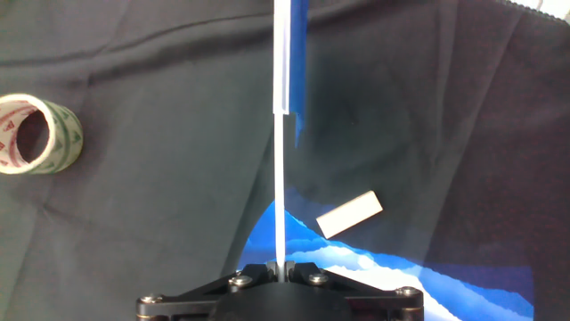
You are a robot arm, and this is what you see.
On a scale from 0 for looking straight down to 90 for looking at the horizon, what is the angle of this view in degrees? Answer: 2
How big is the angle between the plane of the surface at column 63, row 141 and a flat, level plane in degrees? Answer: 88
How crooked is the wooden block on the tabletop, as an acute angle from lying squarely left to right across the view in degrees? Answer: 26
